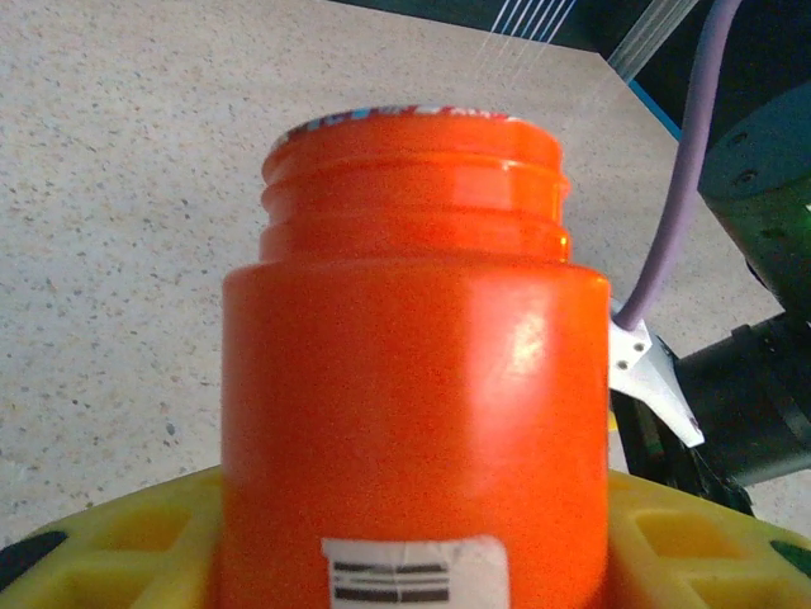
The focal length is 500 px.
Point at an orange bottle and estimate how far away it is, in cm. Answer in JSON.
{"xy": [415, 352], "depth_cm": 4.9}
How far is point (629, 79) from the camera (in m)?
0.781
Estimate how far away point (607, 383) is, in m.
0.061
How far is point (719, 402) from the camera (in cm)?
19.1
